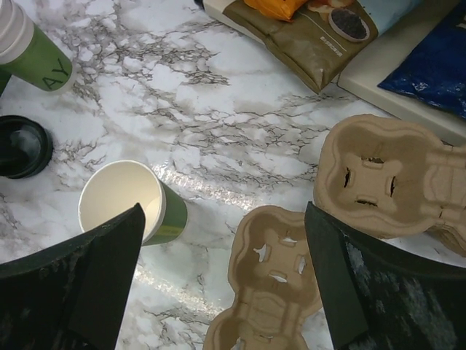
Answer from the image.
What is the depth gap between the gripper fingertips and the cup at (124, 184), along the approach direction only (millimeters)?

114 mm

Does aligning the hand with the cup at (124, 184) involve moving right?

no

